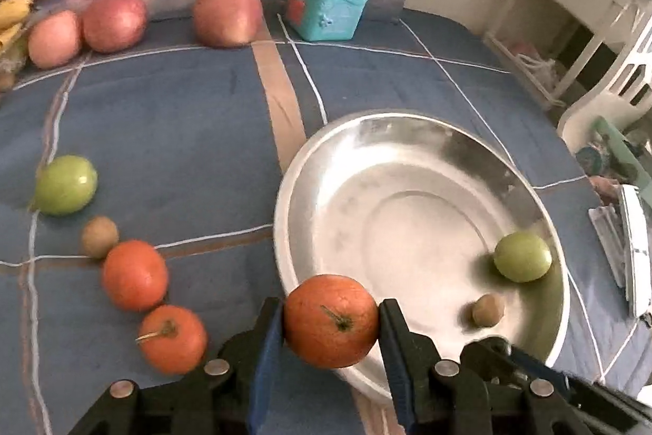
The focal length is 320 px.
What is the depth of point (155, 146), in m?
0.212
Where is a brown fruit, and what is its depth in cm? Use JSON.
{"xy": [99, 235], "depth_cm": 15.6}
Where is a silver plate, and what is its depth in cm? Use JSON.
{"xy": [374, 144], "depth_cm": 24.7}
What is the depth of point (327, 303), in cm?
10.5
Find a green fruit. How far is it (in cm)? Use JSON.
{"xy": [65, 185], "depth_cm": 15.4}
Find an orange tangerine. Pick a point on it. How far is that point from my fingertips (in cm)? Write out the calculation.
Where the fingertips would meet: at (325, 304), depth ≈ 13.1 cm
Orange tangerine: at (331, 321), depth ≈ 10.2 cm
Forward = object depth - fingertip depth = 10.2 - 13.1 = -2.9 cm
Right of the fingertips ≈ 0.2 cm
Down from the fingertips ≈ -0.2 cm
Total distance = sqrt(forward^2 + right^2 + down^2) = sqrt((-2.9)^2 + 0.2^2 + (-0.2)^2) = 2.9 cm
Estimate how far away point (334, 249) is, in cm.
20.8
